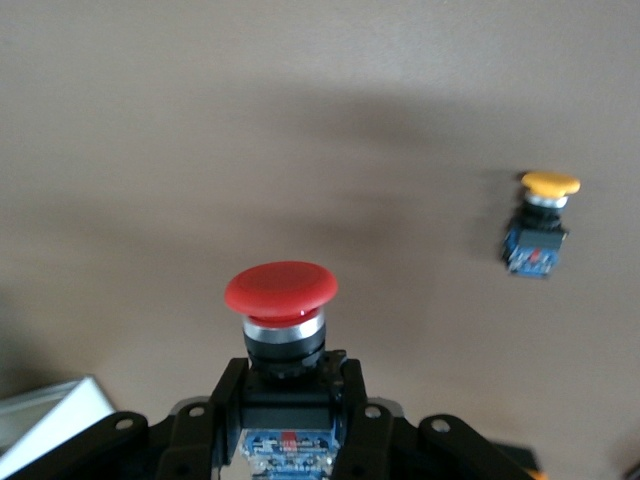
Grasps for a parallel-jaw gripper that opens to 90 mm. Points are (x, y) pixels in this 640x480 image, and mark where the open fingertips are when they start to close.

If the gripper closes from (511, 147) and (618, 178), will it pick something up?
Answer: No

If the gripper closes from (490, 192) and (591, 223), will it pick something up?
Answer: Yes

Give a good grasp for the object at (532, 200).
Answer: [[497, 219], [572, 224]]

